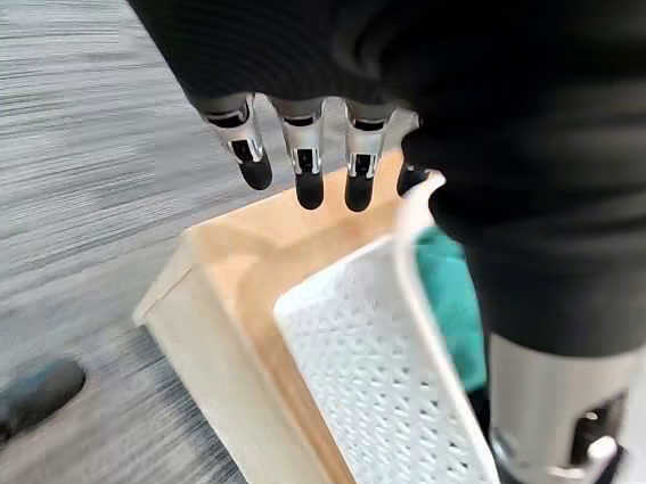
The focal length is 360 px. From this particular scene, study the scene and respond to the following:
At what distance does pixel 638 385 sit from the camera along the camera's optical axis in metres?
0.266

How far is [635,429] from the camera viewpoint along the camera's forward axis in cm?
27.4

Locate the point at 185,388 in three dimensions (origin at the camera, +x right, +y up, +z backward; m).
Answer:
(-0.216, -0.232, -0.561)

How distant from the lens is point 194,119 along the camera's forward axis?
700mm

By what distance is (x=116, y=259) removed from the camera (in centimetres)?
57.3

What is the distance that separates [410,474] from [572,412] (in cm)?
14.9

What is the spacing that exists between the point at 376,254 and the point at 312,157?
0.059 meters

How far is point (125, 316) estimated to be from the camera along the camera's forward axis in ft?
1.817

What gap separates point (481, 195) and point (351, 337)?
0.456 ft

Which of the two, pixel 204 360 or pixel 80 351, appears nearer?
pixel 204 360

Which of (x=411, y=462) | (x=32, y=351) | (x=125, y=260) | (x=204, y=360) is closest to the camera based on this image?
(x=411, y=462)

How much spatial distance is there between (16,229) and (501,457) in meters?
0.654

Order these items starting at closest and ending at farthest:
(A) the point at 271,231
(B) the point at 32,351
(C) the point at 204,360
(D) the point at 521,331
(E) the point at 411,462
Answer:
(D) the point at 521,331 → (E) the point at 411,462 → (A) the point at 271,231 → (C) the point at 204,360 → (B) the point at 32,351

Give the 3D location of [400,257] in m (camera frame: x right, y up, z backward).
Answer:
(0.032, -0.007, -0.147)

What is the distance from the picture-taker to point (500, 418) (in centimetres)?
7.2

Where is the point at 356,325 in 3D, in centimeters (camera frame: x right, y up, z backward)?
(1.6, -4.1, -17.3)

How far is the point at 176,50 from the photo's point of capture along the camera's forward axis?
0.243ft

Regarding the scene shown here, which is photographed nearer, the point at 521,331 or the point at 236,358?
the point at 521,331

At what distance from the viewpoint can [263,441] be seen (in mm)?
343

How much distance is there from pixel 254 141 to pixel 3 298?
535 millimetres

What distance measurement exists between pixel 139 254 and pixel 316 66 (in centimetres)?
59.9

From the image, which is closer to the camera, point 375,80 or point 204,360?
point 375,80

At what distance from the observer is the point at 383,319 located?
0.160 metres
